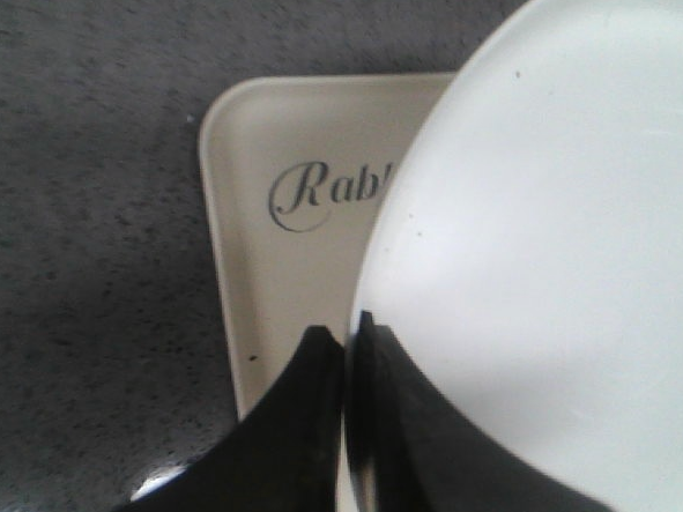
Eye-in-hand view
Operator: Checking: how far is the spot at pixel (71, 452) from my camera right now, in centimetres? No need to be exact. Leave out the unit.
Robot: 21
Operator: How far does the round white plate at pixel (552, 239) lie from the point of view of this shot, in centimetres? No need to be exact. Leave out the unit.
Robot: 15
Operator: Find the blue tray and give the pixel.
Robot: No blue tray in this image
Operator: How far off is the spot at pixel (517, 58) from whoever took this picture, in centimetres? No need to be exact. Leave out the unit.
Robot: 13
